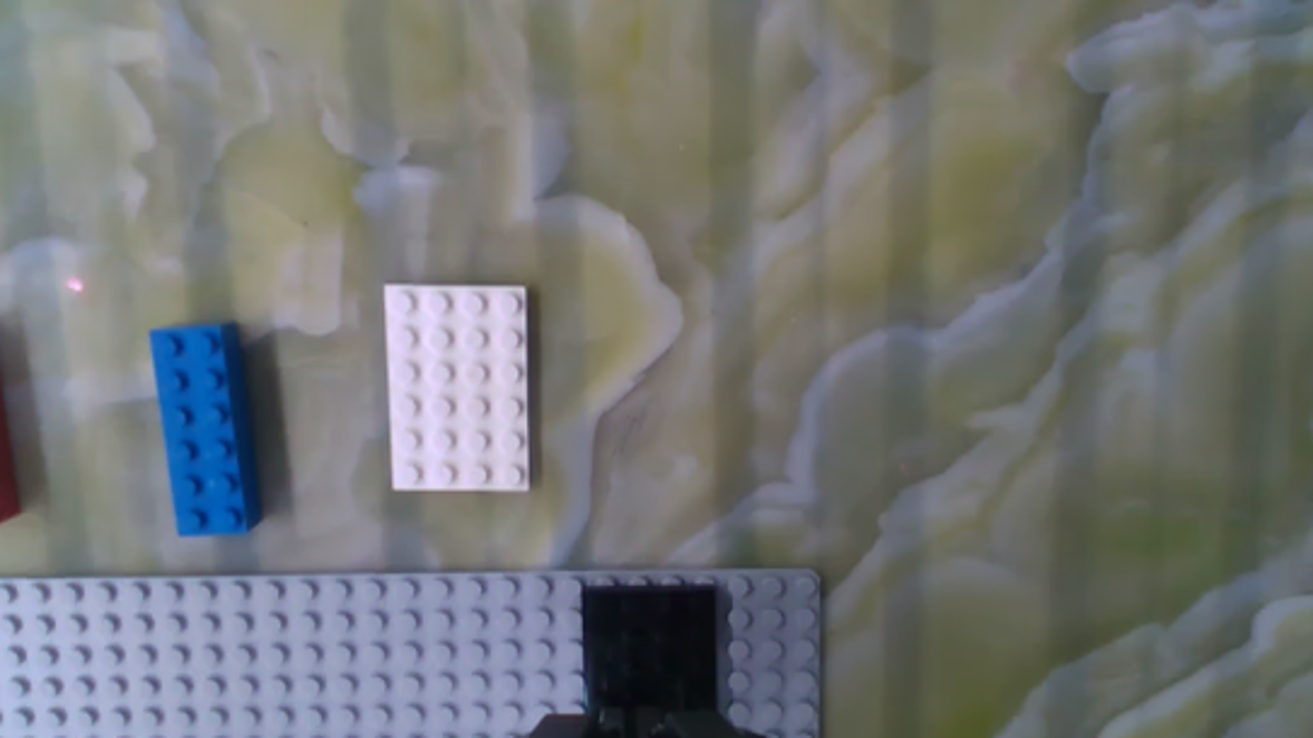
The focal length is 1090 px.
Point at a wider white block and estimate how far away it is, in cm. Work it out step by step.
Pixel: (460, 402)
Edge pixels: (455, 287), (461, 490)
Apparent size = √((461 - 455)² + (490 - 287)²) = 203 px
Real size ≈ 4.7 cm
Depth = focal length × real size / apparent size = 1090 × 4.7 / 203 = 25.2 cm
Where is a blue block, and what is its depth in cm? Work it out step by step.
Pixel: (197, 352)
Edge pixels: (194, 327), (221, 534)
Apparent size = √((221 - 194)² + (534 - 327)²) = 209 px
Real size ≈ 4.7 cm
Depth = focal length × real size / apparent size = 1090 × 4.7 / 209 = 24.5 cm
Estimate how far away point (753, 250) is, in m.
0.25
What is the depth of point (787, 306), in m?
0.25
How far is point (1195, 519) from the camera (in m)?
0.26
